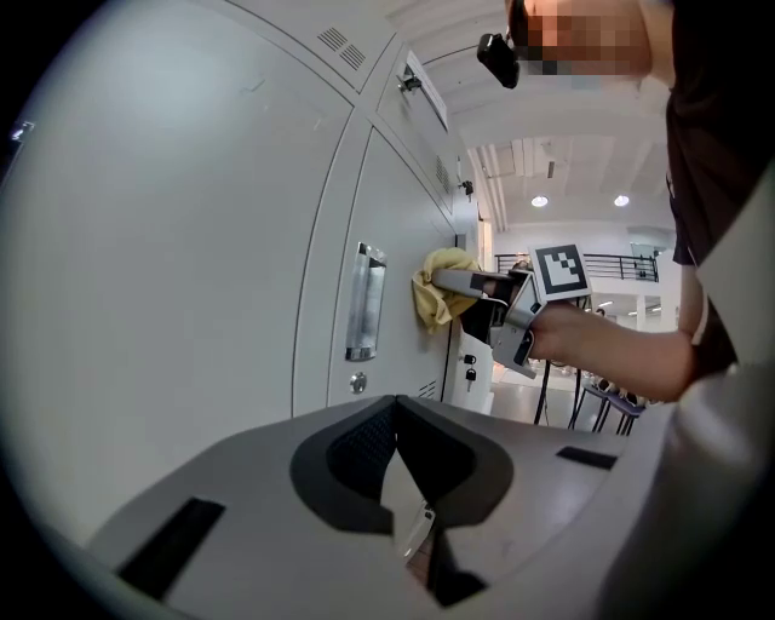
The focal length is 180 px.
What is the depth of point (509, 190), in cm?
386.1
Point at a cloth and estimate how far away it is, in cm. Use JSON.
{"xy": [437, 286], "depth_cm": 24.6}
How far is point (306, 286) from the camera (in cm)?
12.0
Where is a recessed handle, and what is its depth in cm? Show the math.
Location: (365, 319)
Endpoints: (359, 361), (372, 248)
Size in the image = sqrt((372 - 359)^2 + (361 - 248)^2) = 114 px
Physical size ≈ 10.9 cm
Distance = focal length * physical size / size in the image = 180 * 10.9 / 114 = 17.2 cm
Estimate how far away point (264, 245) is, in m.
0.094
